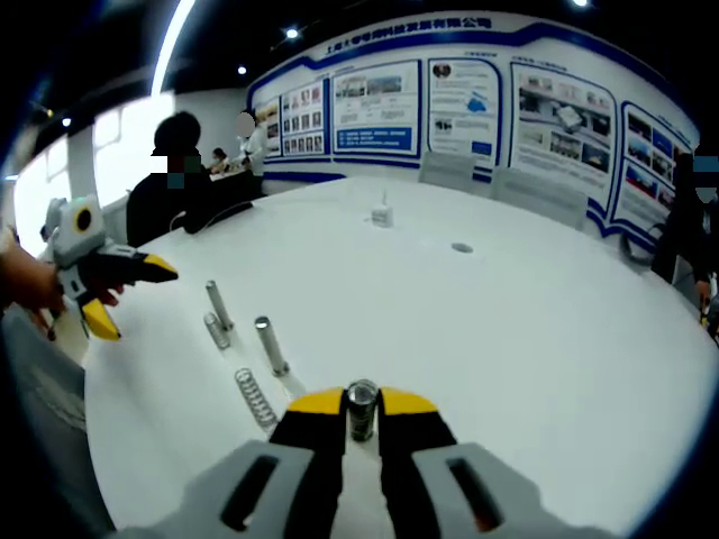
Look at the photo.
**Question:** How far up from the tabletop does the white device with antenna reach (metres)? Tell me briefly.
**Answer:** Its top is 0.040 metres up.

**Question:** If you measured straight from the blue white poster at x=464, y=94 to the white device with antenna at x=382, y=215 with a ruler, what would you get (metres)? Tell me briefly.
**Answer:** I get 1.954 metres.

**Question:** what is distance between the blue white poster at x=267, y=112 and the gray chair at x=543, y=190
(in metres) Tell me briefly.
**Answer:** The distance is about 4.174 metres.

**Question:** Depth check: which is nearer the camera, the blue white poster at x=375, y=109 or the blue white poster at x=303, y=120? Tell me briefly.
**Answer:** The blue white poster at x=375, y=109 is in front.

